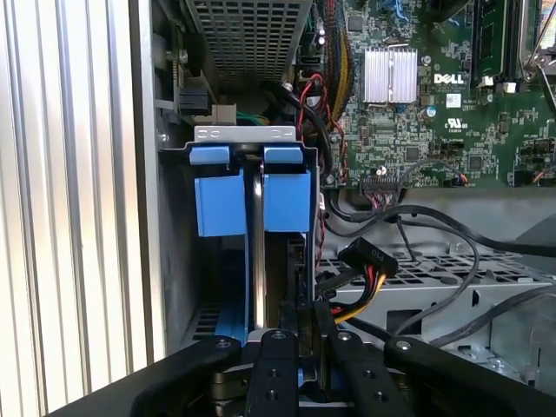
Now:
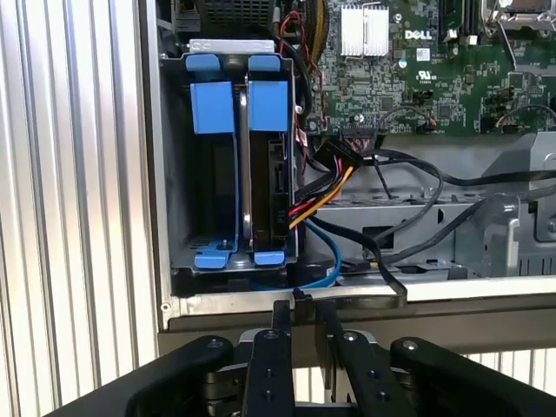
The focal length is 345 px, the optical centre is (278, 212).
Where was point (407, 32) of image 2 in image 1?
[437, 76]
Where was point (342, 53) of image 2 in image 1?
[365, 100]
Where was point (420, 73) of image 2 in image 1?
[450, 121]
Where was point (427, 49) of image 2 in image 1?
[458, 95]
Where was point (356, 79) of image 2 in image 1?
[379, 128]
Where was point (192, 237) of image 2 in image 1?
[196, 309]
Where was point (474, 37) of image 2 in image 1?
[513, 85]
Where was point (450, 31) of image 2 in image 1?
[485, 78]
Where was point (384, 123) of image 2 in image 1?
[408, 176]
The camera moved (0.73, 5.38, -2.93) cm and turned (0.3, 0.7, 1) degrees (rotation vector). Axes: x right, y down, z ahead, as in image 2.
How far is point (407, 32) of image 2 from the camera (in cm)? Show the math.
In image 1: (437, 76)
Lens distortion: small
Without the rotation = (437, 76) rotated by (-0.3, -0.7, -1) degrees = (429, 76)
Parallax in y = 76 - 32 = 44 px
Pixels from centre = 76 - 212 = -136 px
Depth = (focal length × move down - pixels from centre × move ahead) / parallax = (345 × 5.38 - (-136) × (-2.93)) / 44 = (1856.1 - 398.48) / 44 = 1457.62 / 44 = 33.1 cm
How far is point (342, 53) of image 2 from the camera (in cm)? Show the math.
In image 1: (365, 100)
Lens distortion: small
Without the rotation = (365, 100) rotated by (-0.3, -0.7, -1) degrees = (358, 101)
Parallax in y = 101 - 53 = 48 px
Pixels from centre = 101 - 212 = -111 px
Depth = (focal length × move down - pixels from centre × move ahead) / parallax = (345 × 5.38 - (-111) × (-2.93)) / 48 = (1856.1 - 325.23) / 48 = 1530.87 / 48 = 31.9 cm
